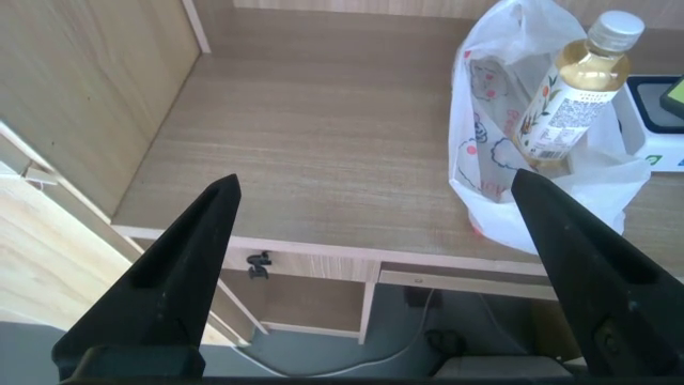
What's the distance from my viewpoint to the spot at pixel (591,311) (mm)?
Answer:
approximately 87 mm
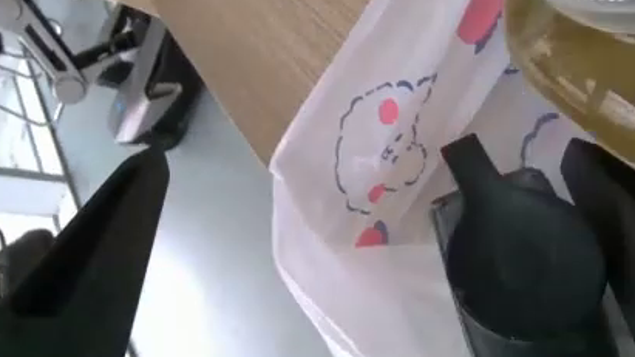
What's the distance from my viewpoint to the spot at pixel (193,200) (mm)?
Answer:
approximately 1690 mm
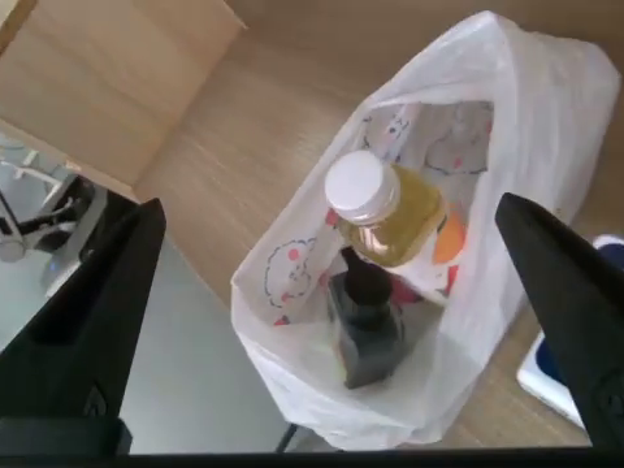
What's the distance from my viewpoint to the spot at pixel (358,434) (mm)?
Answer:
approximately 336 mm
